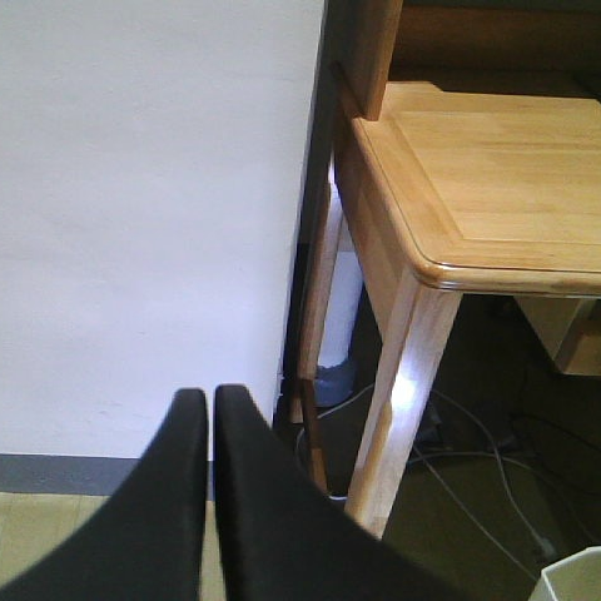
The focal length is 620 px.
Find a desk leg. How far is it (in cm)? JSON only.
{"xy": [421, 318], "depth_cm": 53.6}
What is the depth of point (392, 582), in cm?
6.0
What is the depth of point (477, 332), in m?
1.593
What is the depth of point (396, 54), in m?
0.889
